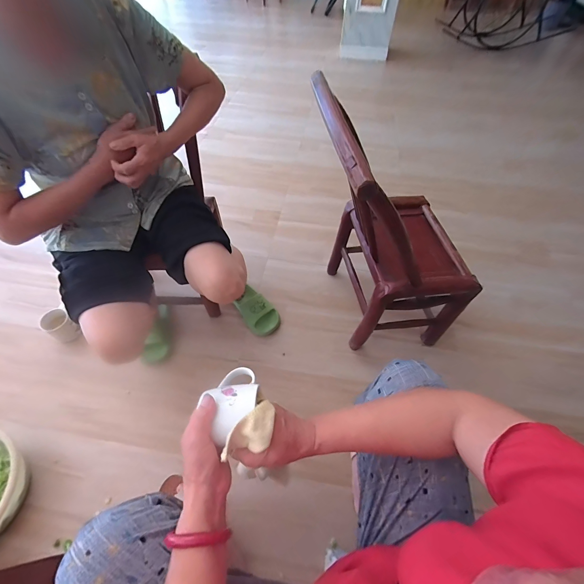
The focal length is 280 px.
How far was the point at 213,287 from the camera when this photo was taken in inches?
25.26

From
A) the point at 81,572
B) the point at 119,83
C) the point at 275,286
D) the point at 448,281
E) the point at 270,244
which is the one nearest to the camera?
the point at 81,572

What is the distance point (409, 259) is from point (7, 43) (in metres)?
0.783

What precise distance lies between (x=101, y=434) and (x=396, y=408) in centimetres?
81.3

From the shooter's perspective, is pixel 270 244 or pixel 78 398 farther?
pixel 270 244

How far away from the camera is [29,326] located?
0.952 m

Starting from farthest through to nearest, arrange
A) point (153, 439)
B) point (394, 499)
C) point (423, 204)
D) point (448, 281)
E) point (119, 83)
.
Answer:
1. point (423, 204)
2. point (153, 439)
3. point (448, 281)
4. point (119, 83)
5. point (394, 499)

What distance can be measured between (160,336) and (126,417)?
247mm

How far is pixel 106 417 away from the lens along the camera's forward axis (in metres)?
0.800

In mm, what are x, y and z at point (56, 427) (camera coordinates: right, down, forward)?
(-657, 378, 784)

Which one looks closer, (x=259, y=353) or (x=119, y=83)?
(x=119, y=83)

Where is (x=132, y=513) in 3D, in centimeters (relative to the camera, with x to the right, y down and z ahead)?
(-19.9, 27.6, 35.1)

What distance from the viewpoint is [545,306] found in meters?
1.055

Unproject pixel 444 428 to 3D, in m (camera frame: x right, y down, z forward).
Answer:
(0.188, 0.168, 0.346)

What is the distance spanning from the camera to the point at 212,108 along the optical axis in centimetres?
72.2

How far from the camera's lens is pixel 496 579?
19.8 cm

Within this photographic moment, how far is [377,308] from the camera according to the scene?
711 millimetres

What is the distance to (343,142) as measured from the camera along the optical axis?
456mm

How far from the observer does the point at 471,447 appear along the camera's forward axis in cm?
31.5

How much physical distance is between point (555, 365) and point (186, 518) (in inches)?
43.16

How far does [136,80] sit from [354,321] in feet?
2.796

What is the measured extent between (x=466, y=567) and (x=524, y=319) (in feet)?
3.948

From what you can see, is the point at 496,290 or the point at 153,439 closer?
the point at 153,439
